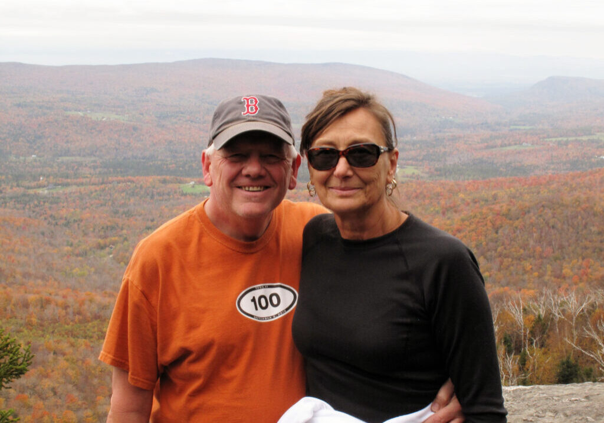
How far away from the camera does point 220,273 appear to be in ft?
9.58

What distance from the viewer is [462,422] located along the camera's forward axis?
8.28 ft

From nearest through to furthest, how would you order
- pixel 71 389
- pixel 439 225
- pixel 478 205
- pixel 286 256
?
pixel 286 256 < pixel 71 389 < pixel 439 225 < pixel 478 205

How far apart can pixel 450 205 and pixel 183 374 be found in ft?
258

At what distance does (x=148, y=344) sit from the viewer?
283cm

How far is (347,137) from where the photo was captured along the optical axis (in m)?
2.70

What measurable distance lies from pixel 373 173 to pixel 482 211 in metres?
74.9

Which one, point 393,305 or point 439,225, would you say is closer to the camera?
point 393,305

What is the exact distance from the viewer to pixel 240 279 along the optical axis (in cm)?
293

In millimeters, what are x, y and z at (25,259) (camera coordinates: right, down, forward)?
(-41881, 7270, 77500)

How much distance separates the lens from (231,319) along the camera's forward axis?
9.37 ft

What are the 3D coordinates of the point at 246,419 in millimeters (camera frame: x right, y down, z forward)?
(-309, 1164, 2869)

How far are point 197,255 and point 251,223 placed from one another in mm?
357

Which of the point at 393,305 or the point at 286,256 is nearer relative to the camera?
the point at 393,305

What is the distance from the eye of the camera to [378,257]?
8.86 ft

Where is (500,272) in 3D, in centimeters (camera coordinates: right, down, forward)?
(2245, 691, 5797)

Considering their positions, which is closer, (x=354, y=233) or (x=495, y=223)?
(x=354, y=233)

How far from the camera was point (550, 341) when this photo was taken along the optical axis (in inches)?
1305

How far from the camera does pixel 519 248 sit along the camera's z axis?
62.5m

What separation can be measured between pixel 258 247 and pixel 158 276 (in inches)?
23.1

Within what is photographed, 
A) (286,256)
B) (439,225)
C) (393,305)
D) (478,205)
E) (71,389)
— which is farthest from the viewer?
(478,205)

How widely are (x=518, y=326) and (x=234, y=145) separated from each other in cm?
3694

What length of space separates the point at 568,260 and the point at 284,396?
64509 millimetres
